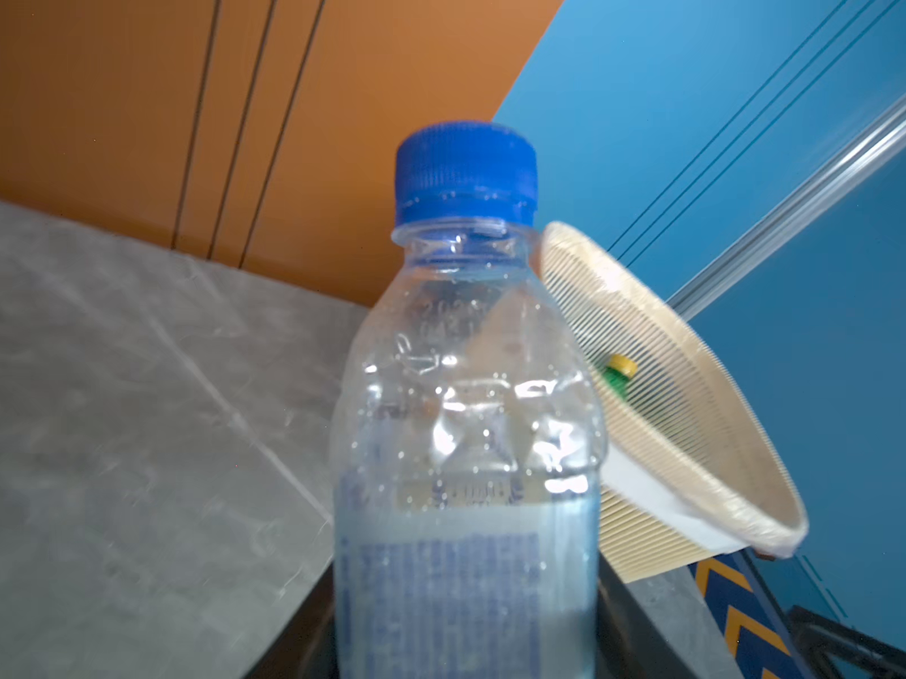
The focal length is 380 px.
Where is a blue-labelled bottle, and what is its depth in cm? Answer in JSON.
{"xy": [489, 550], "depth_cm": 6.1}
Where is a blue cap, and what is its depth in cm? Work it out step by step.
Location: (466, 166)
Opposite edges: (396, 173), (536, 172)
Size in the image = sqrt((536 - 396)^2 + (173 - 172)^2) = 140 px
Actual size ≈ 2.8 cm
Distance = focal length * actual size / size in the image = 380 * 2.8 / 140 = 7.6 cm
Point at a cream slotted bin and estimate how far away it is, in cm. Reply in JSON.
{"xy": [685, 432], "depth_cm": 38.2}
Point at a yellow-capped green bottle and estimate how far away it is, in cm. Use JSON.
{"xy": [621, 369], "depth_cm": 42.0}
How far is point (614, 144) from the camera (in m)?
0.530
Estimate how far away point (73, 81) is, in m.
0.339
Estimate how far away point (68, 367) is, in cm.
32.6
